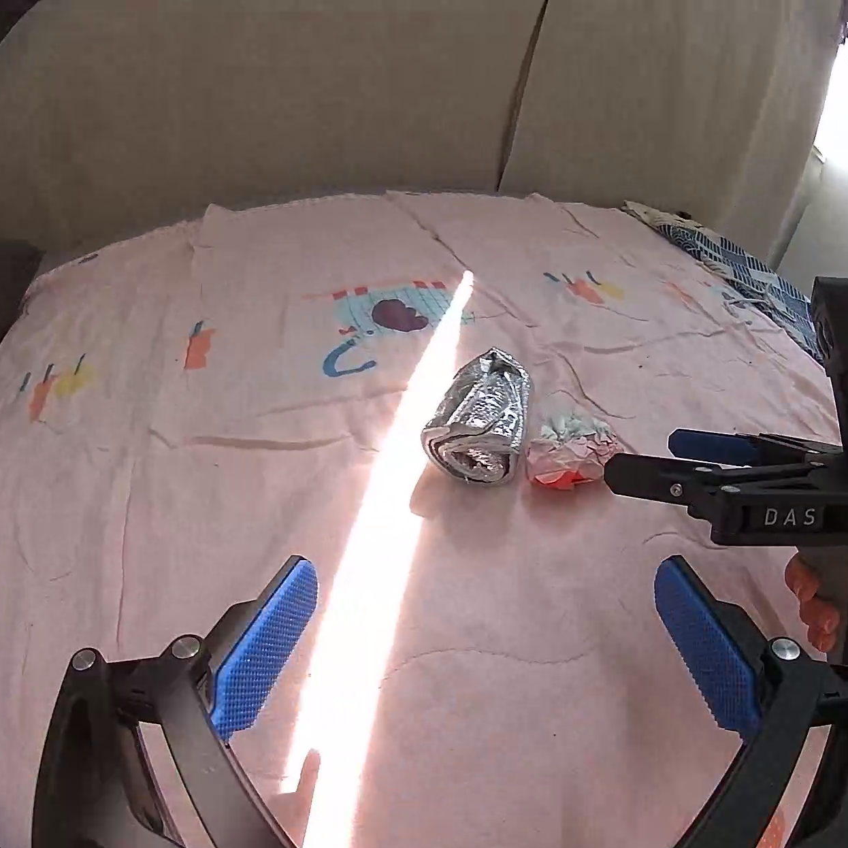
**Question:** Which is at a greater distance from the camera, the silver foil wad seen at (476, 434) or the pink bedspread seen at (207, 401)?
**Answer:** The pink bedspread

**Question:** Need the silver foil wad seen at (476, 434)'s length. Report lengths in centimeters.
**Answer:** 7.7 centimeters

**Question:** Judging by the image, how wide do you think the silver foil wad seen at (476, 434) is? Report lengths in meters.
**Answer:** 0.050 meters

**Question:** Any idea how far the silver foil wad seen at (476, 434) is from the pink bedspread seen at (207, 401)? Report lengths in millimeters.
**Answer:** 194 millimeters

